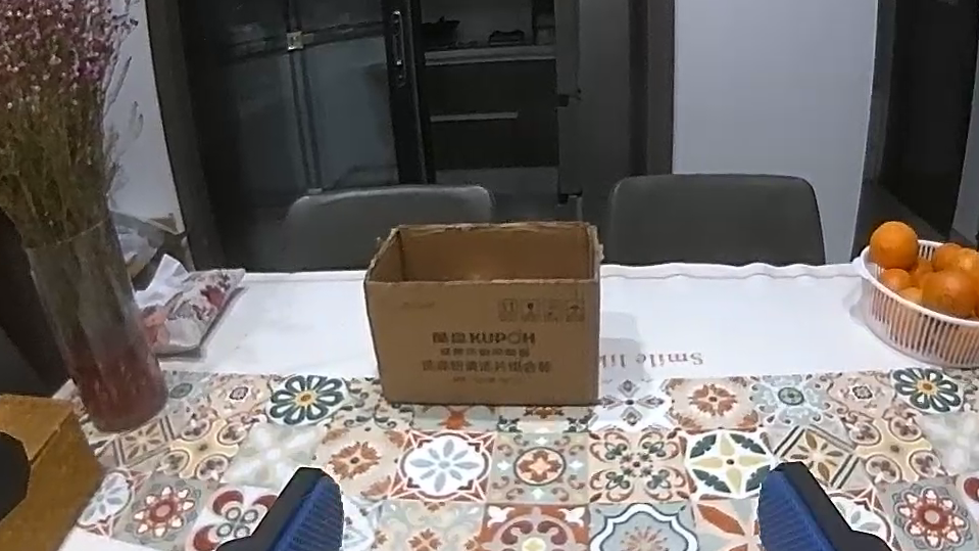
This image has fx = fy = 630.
Would you need to add to the patterned tile cloth at pixel (637,491)'s x-coordinate to reach the centre's x? no
If the image were mistakenly rotated 180 degrees, which side of centre would the white basket at pixel (955,342) land on, left or right? left
